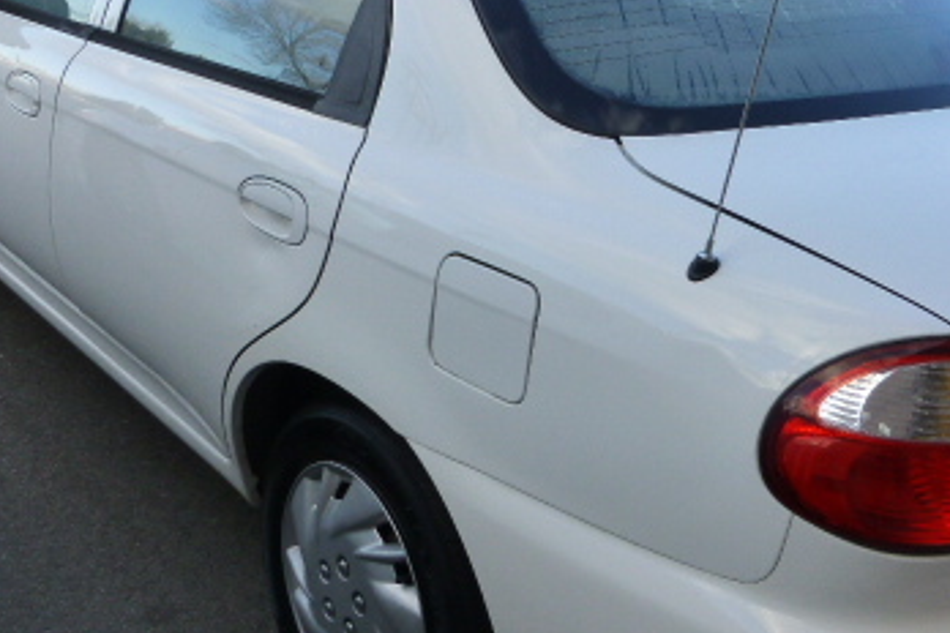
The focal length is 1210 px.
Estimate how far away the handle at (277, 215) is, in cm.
173.9
